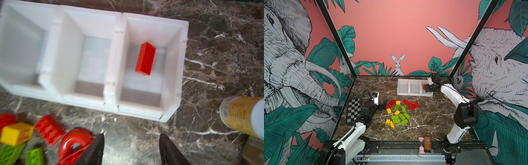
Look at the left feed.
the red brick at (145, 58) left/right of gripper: Right
